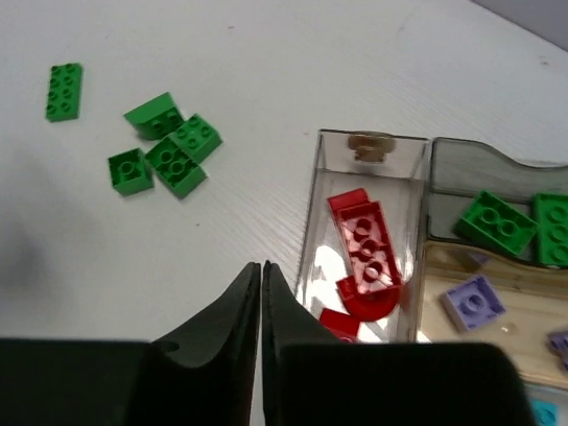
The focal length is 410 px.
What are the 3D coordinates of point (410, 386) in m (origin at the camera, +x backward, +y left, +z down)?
(-0.032, -0.010, 0.014)

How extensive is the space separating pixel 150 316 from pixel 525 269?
0.948 ft

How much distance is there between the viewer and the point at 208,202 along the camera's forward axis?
14.57 inches

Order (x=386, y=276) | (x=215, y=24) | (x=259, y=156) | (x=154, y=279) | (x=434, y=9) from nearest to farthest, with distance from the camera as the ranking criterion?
(x=386, y=276), (x=154, y=279), (x=259, y=156), (x=434, y=9), (x=215, y=24)

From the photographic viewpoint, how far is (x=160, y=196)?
0.378 metres

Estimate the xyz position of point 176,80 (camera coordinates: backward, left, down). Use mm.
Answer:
(-420, 109, -135)

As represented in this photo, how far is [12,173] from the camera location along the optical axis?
1.332 ft

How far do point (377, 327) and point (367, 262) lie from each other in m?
0.060

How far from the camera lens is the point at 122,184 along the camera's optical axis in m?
0.363

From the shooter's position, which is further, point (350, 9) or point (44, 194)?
point (350, 9)

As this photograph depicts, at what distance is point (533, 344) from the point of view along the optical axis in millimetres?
299

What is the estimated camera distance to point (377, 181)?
358 mm

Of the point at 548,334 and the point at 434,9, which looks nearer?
the point at 548,334

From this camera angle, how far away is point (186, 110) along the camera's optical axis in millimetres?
407

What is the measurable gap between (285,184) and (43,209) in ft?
0.769

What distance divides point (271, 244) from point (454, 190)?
16.0 centimetres

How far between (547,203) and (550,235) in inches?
1.15

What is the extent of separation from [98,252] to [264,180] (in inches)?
6.44

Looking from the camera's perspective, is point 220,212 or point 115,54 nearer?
point 220,212

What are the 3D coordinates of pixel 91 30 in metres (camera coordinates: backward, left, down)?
(-0.459, 0.216, -0.204)

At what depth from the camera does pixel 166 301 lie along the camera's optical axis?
13.49 inches

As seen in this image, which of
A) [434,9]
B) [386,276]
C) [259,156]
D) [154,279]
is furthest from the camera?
[434,9]

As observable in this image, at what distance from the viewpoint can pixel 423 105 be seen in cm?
37.8
